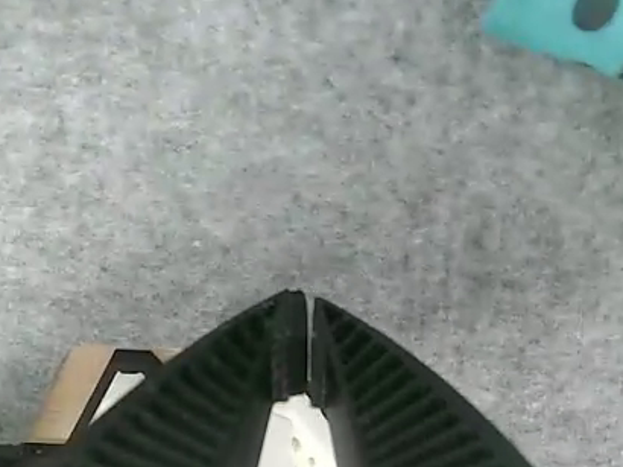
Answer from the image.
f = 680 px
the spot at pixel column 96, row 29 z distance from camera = 19 centimeters
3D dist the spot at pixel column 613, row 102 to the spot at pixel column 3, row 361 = 23 centimeters
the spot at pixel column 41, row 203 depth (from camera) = 22 centimeters
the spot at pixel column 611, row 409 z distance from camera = 24 centimeters
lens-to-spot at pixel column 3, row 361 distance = 26 centimeters
